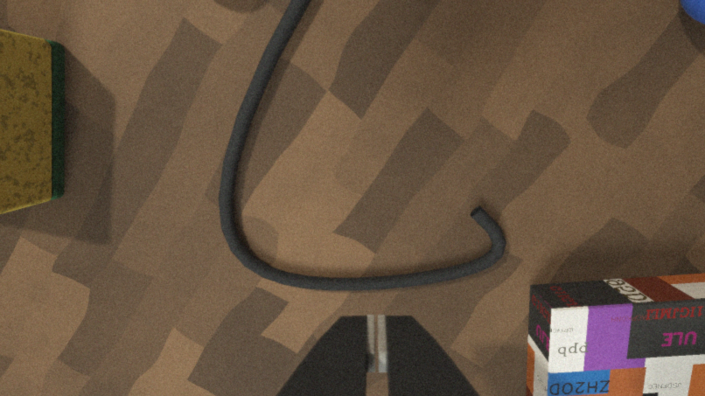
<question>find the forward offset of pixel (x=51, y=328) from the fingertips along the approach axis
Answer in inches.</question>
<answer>3.0 in</answer>
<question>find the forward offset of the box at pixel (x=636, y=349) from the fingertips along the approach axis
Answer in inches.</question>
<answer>2.1 in</answer>
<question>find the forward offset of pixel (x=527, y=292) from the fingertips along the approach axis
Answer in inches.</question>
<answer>3.1 in</answer>
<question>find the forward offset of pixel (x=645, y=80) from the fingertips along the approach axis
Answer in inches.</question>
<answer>3.2 in</answer>
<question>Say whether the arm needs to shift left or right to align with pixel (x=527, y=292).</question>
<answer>Right</answer>
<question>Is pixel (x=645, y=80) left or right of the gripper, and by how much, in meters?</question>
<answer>Right 0.120 m</answer>
